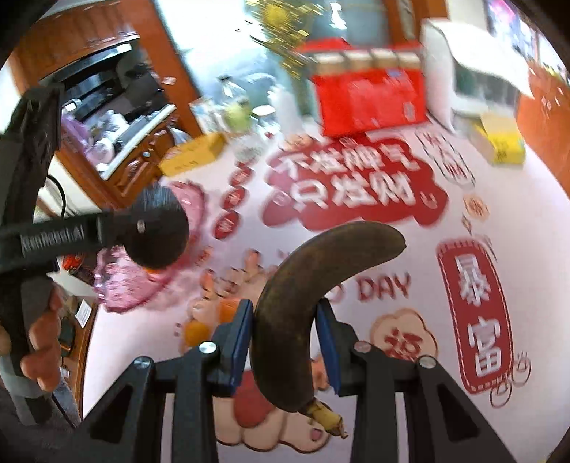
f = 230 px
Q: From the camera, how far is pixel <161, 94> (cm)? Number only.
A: 153.1
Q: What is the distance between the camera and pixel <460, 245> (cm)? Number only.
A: 24.5
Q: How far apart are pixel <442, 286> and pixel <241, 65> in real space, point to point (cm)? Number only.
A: 70.7
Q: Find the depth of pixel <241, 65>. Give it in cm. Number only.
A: 51.6
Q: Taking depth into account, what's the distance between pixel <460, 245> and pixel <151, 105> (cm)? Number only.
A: 220.8
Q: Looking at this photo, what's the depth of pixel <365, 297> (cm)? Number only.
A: 24.6
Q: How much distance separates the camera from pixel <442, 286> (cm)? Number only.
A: 22.2
